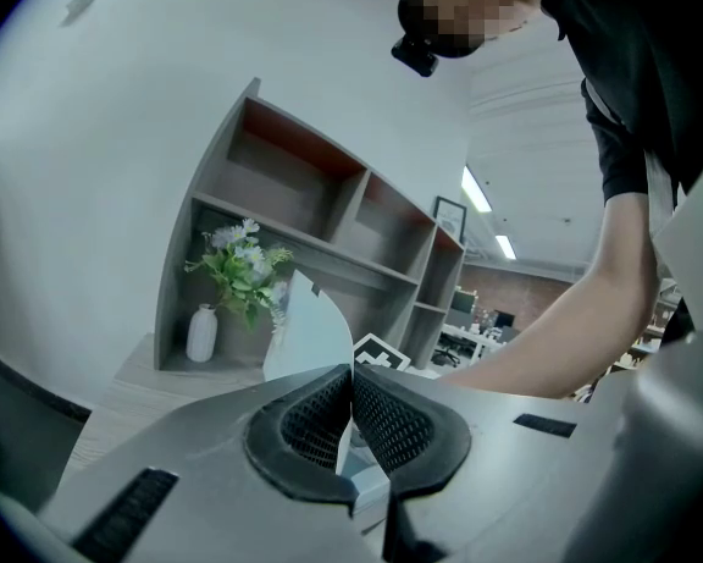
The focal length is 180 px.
Depth-wise, which is further back, the surface at [211, 270] or the surface at [465, 244]? Answer: the surface at [465, 244]
Tell me if the surface at [450, 327] is nearer to the camera than 150 centimeters. Answer: no
Length of the straight line joining the surface at [465, 244] and the surface at [211, 270]? Round it. Answer: 89 centimeters
